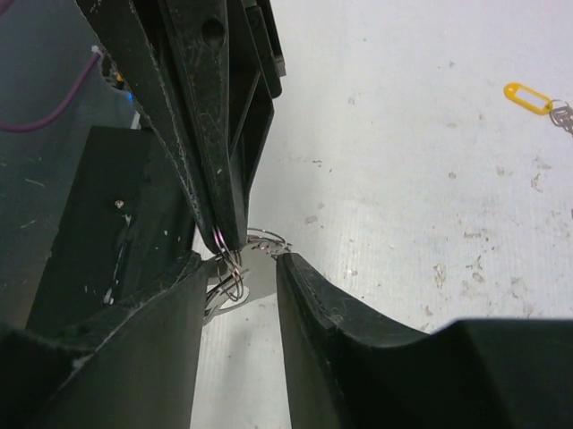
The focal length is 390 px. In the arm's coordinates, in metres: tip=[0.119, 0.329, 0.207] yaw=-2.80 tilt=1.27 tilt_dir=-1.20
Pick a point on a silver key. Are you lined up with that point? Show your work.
Silver key: at (565, 118)
Spot straight below the gripper: (261, 325)
Gap right in the picture ~ 0.311 m
Gap up in the picture ~ 0.198 m
Picture right, in the arm's axes = (cos(yaw), sin(yaw)) = (cos(-2.80), sin(-2.80)) = (-0.942, -0.335)
Picture up, in the arm's axes = (-sin(yaw), cos(yaw)) = (0.335, -0.942)
Move = gap right * picture right + gap up * picture up = 0.311 * (-0.942, -0.335) + 0.198 * (0.335, -0.942) = (-0.227, -0.291) m
Goal = tip + move = (0.119, 0.329) + (-0.227, -0.291) = (-0.108, 0.038) m
Length of the move = sqrt((-0.227)**2 + (-0.291)**2) = 0.369 m
Lined up (within 0.02 m)? 0.369 >= 0.02, so no
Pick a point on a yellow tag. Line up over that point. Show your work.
Yellow tag: at (512, 88)
Spot straight below the gripper: (261, 325)
Gap right in the picture ~ 0.269 m
Gap up in the picture ~ 0.238 m
Picture right, in the arm's axes = (cos(yaw), sin(yaw)) = (cos(-2.80), sin(-2.80)) = (-0.942, -0.335)
Picture up, in the arm's axes = (-sin(yaw), cos(yaw)) = (0.335, -0.942)
Move = gap right * picture right + gap up * picture up = 0.269 * (-0.942, -0.335) + 0.238 * (0.335, -0.942) = (-0.174, -0.314) m
Goal = tip + move = (0.119, 0.329) + (-0.174, -0.314) = (-0.055, 0.015) m
Length of the move = sqrt((-0.174)**2 + (-0.314)**2) = 0.359 m
Already lined up (within 0.02 m)? 0.359 >= 0.02, so no
